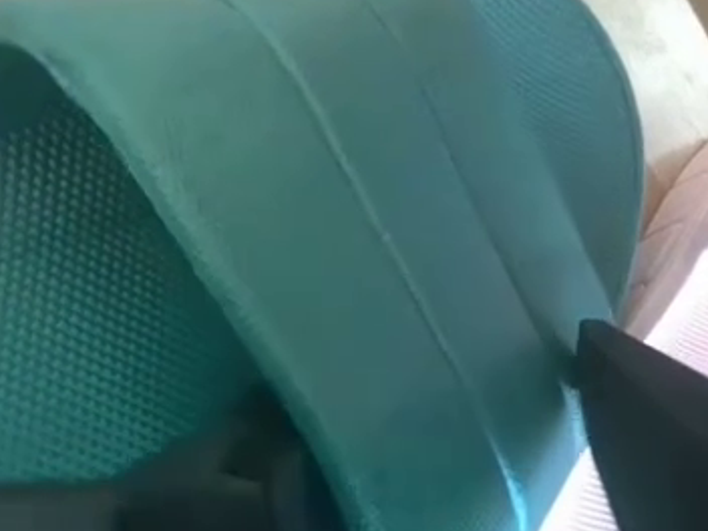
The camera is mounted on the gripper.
Prompt: Need depth of point <513, 447> from the camera.
Response: 10.4 centimetres

Prompt: What's the 3D distance point <529, 55> to point <471, 373>?
Response: 7.5 centimetres

Prompt: From the camera, how far is point <529, 55>?
Response: 13.8 centimetres

Prompt: Depth-wise, which is further back, point <471, 373> or point <670, 123>?
Response: point <670, 123>

Prompt: depth of point <266, 302>
Response: 8.1 centimetres

Prompt: For the log: distance between point <670, 123> and point <266, 302>?
Response: 18.5 centimetres

